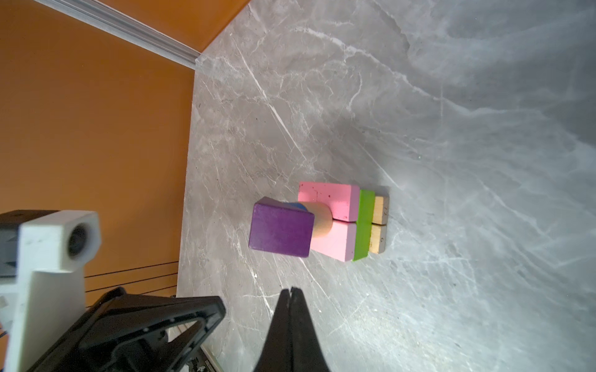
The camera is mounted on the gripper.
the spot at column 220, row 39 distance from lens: 534 mm
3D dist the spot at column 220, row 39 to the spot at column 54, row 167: 491 mm
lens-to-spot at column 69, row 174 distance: 509 mm
